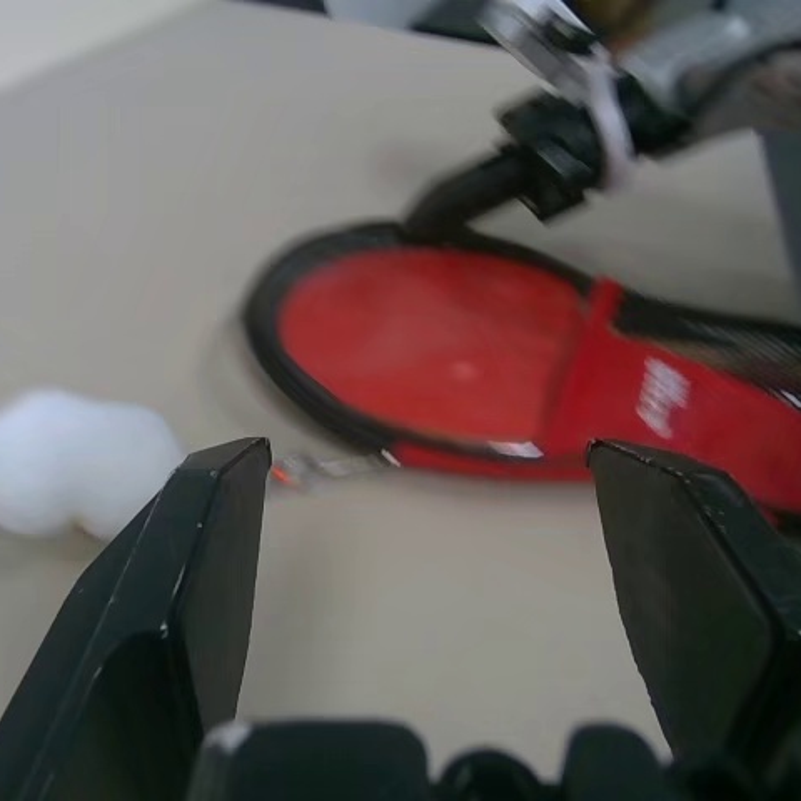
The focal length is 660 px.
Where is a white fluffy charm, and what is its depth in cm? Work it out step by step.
Pixel: (60, 459)
Opposite edges: (73, 528), (79, 396)
Span in pixels = √((79 - 73)² + (528 - 396)²) = 132 px
Actual span ≈ 4.3 cm
Depth = focal length × actual span / span in pixels = 660 × 4.3 / 132 = 21.5 cm
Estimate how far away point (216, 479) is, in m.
0.075
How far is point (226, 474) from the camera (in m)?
0.077
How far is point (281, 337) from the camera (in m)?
0.279
